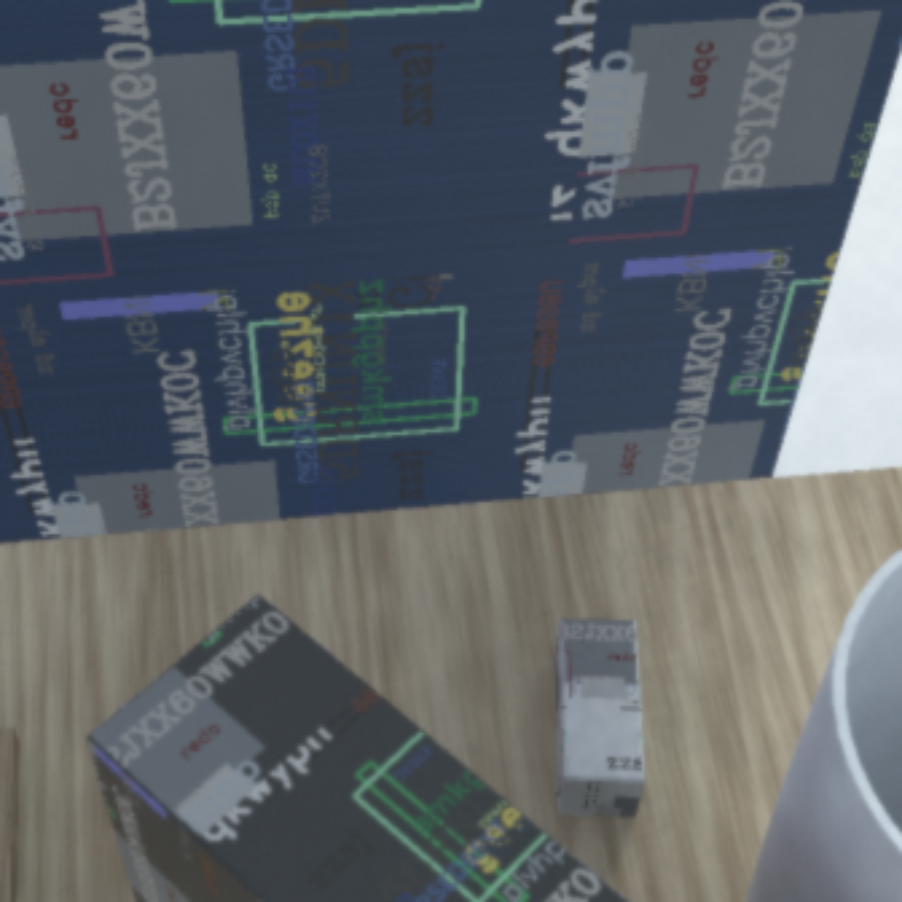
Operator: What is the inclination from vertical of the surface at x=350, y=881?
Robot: Approx. 90 degrees
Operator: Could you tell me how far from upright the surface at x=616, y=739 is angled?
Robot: Approx. 90 degrees
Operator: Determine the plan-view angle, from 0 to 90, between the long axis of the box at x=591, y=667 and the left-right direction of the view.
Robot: Approx. 89 degrees
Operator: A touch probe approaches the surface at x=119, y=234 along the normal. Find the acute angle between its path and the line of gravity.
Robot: Approx. 90 degrees
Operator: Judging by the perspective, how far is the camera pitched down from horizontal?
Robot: Approx. 52 degrees
